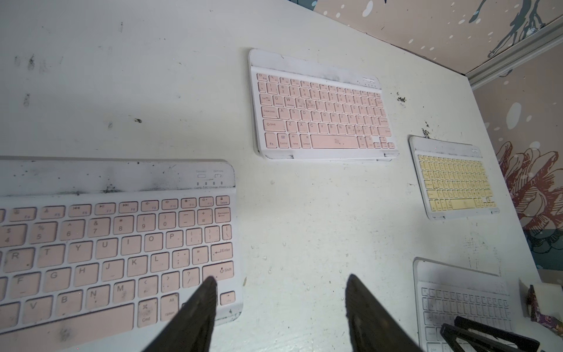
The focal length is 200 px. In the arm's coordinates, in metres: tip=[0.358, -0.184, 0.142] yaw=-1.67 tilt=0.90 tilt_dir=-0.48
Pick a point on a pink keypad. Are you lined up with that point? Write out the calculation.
Pink keypad: pixel (106, 243)
Going straight down, the gripper lands at: (231, 266)
Gap right in the image: about -0.103 m
Gap up in the image: about 0.020 m
Image right, in the arm's axes = (cos(yaw), sin(yaw)) = (cos(-1.67), sin(-1.67)) = (-0.099, -0.995)
Image up, in the arm's axes = (-sin(yaw), cos(yaw)) = (0.995, -0.099)
Move = gap right * image right + gap up * image up = -0.103 * (-0.099, -0.995) + 0.020 * (0.995, -0.099) = (0.030, 0.101) m
Goal = tip + move = (0.358, -0.184) + (0.030, 0.101) = (0.388, -0.083) m
Distance to move = sqrt(0.030^2 + 0.101^2) = 0.105 m
Lined up (within 0.02 m)? 0.105 >= 0.02, so no
